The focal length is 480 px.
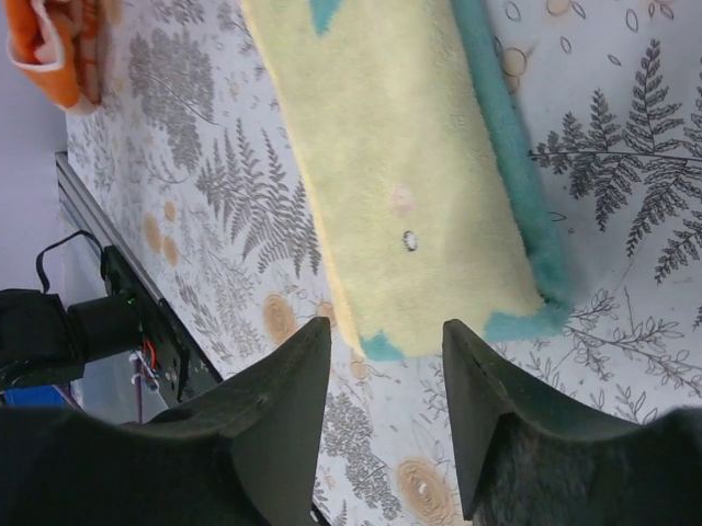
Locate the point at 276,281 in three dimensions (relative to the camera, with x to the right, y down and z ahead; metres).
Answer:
(-0.050, 0.013, 0.330)

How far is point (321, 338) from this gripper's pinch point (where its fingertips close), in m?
0.029

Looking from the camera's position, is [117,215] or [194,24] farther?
[117,215]

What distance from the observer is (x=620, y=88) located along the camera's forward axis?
0.152 metres

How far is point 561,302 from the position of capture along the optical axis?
175mm

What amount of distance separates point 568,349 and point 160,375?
459 mm

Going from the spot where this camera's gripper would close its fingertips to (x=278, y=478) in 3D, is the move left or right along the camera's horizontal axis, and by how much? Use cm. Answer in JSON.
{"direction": "left", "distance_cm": 2.3}

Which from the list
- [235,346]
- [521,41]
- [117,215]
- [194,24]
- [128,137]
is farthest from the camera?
[117,215]

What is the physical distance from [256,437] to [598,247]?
5.80 inches

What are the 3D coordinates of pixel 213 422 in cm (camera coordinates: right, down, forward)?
(-1.9, 2.3, 6.8)

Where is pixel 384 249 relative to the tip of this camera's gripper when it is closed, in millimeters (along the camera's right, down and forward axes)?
(5, -26, 76)

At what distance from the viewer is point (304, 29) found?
0.239 meters

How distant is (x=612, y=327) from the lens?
6.61 inches

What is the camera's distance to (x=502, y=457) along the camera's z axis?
6.3cm

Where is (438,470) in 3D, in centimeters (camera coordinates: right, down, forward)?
(4.7, 11.2, 25.1)

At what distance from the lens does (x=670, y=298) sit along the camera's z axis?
0.498 ft

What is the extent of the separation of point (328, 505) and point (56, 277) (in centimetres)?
64.6

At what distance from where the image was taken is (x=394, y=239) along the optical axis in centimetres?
22.0

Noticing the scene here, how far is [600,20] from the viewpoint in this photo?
6.00 inches

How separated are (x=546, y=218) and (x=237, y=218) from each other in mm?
237

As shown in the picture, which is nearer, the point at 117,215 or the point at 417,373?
the point at 417,373

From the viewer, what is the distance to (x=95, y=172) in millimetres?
575

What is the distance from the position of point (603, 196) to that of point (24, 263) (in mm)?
823

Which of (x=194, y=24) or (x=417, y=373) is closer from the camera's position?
(x=417, y=373)

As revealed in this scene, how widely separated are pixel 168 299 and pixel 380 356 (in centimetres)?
31.2

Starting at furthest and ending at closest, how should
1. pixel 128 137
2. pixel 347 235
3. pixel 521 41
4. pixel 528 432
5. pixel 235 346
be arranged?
pixel 128 137, pixel 235 346, pixel 347 235, pixel 521 41, pixel 528 432

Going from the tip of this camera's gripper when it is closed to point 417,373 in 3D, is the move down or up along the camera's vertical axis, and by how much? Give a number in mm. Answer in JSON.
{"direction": "down", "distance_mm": 39}
